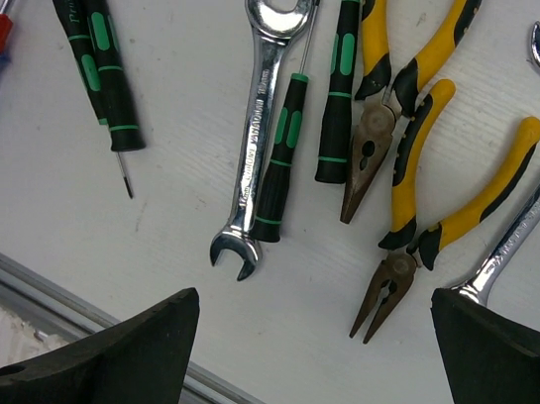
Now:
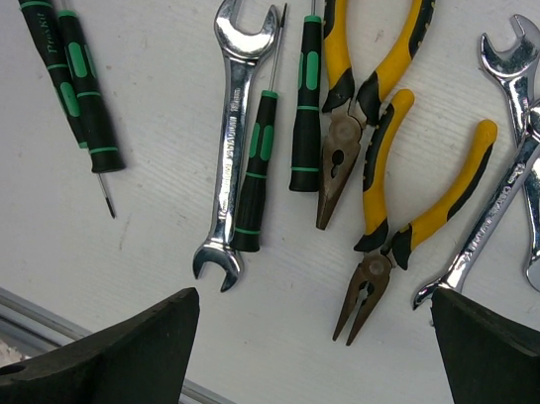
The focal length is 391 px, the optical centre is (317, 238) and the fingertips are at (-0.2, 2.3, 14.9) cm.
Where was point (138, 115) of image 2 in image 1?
[161, 92]
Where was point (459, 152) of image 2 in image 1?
[497, 150]
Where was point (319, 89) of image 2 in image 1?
[353, 75]
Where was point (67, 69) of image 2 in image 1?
[89, 41]
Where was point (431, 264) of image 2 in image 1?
[458, 266]
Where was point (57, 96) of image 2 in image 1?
[78, 69]
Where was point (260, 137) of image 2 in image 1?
[287, 122]
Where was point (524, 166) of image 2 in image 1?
out of view
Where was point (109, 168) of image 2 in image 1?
[129, 147]
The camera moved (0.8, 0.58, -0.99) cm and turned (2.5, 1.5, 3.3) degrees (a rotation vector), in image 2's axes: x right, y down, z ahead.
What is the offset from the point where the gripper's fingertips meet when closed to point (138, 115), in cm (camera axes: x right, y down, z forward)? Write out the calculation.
In image 1: (161, 92)
Lens distortion: small
With the camera's turn undone = (161, 92) rotated by (-2.5, -1.5, -3.3) degrees = (144, 119)
Parallax in x = 144 - 138 = 6 px, too small to triangulate
Depth by eye ≈ 25.0 cm
Right of the camera ≈ -11.6 cm
Down from the camera ≈ -8.0 cm
Offset = (right, down, depth) - fingertips = (-11.6, -8.0, 25.0) - (-0.2, 2.3, 14.9) = (-11.4, -10.3, 10.1) cm
Between the fingers? no
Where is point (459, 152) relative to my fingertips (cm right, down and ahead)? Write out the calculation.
In image 1: (497, 150)
Lens distortion: small, but there's too little parallax to triangulate reliably
Depth by eye ≈ 22.8 cm
Right of the camera = (x - centre x) × depth / focal length = (459 - 317) × 22.8 / 391 = 8.3 cm
Down from the camera = (y - centre y) × depth / focal length = (152 - 238) × 22.8 / 391 = -5.0 cm
Offset = (right, down, depth) - fingertips = (8.3, -5.0, 22.8) - (-0.2, 2.3, 14.9) = (8.5, -7.3, 7.9) cm
Between the fingers? no
